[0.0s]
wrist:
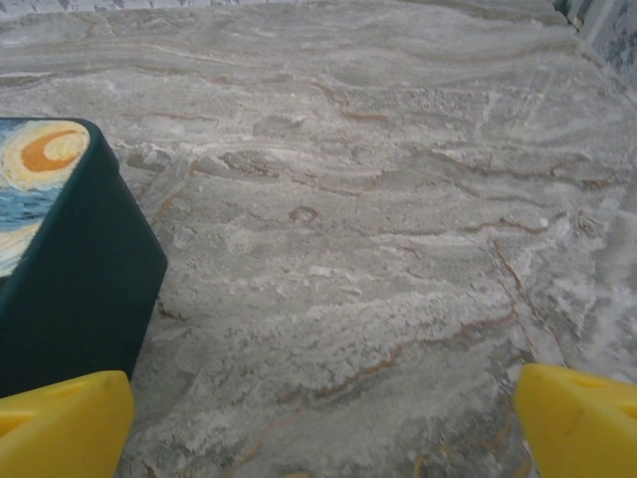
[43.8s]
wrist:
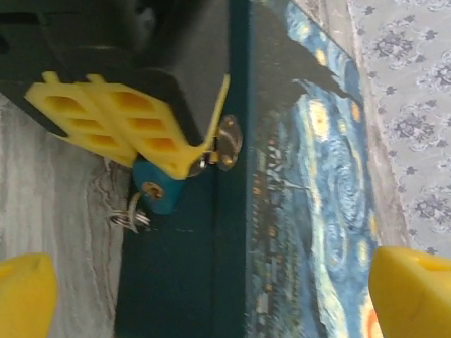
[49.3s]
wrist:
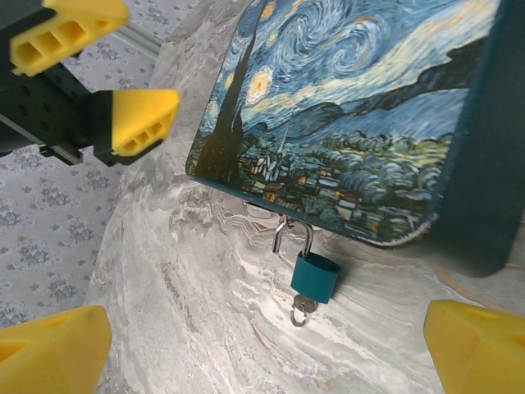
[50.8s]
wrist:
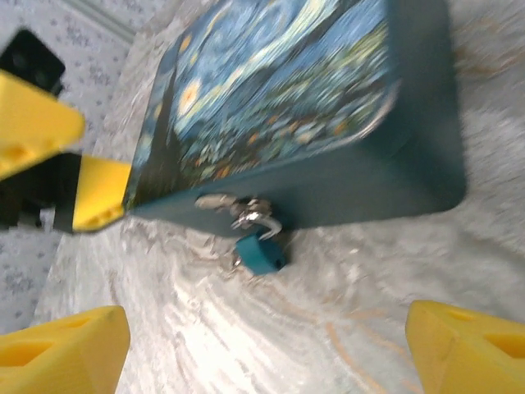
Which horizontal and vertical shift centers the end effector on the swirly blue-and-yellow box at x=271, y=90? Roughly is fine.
right: 0.00 meters, up: 0.06 meters

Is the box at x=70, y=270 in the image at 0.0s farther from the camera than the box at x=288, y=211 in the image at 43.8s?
no

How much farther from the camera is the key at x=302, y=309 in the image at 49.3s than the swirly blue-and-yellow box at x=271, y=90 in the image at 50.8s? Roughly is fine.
0.08 meters

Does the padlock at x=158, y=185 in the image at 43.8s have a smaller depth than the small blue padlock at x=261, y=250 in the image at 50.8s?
yes

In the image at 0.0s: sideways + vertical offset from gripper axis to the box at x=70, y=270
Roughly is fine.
left: 0.07 meters, up: 0.01 meters

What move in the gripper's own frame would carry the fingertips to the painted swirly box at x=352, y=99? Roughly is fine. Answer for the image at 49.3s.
right: 0.03 meters, up: 0.05 meters, forward: 0.05 meters

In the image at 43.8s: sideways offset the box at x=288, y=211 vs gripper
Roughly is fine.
right: 0.03 meters

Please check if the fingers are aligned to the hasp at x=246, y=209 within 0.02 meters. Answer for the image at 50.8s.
yes

